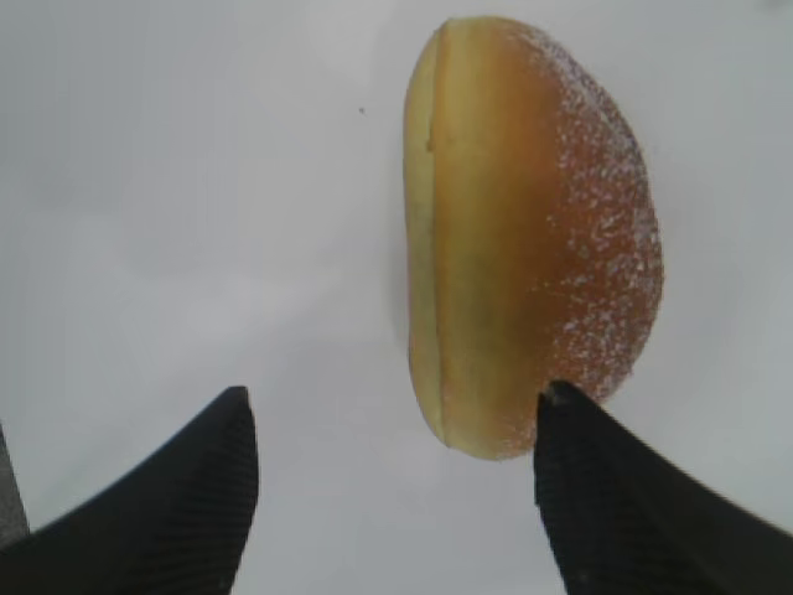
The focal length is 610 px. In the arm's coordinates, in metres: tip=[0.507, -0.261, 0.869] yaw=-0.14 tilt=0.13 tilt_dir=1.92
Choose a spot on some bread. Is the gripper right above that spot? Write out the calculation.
Bread: pixel (527, 237)
Going straight down, the gripper lands at: (399, 324)
Offset right in the picture: about 0.027 m
Offset up in the picture: about 0.029 m
Picture right, in the arm's axes = (cos(yaw), sin(yaw)) = (cos(-0.14), sin(-0.14)) = (0.990, -0.140)
Picture up, in the arm's axes = (-sin(yaw), cos(yaw)) = (0.140, 0.990)
Move = offset right * picture right + offset up * picture up = 0.027 * (0.990, -0.140) + 0.029 * (0.140, 0.990) = (0.031, 0.025) m
New position = tip + move = (0.507, -0.261) + (0.031, 0.025) = (0.538, -0.236) m
Length of the move = sqrt(0.031^2 + 0.025^2) = 0.040 m
Lined up (within 0.02 m)? 0.040 >= 0.02, so no
